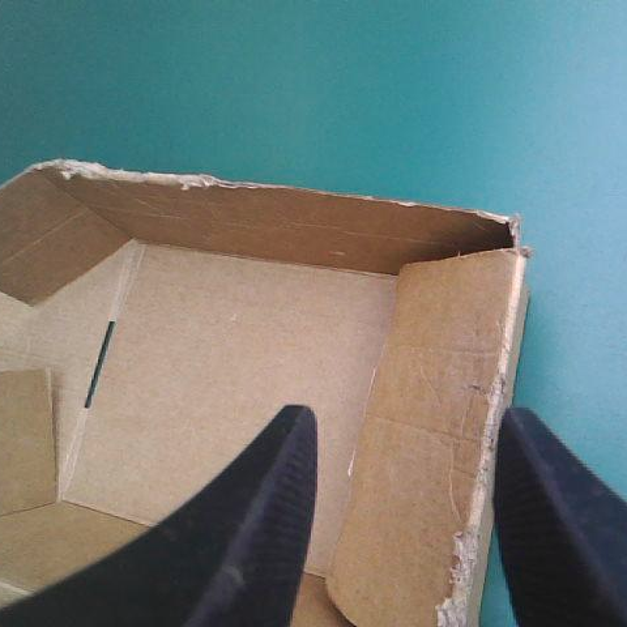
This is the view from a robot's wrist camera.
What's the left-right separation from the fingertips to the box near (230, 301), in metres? Something like 0.108 metres left.
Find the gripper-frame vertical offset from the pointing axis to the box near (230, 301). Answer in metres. Move the gripper 0.081 metres down.
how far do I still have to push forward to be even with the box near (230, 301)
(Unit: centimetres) Roughly 27.3 centimetres.
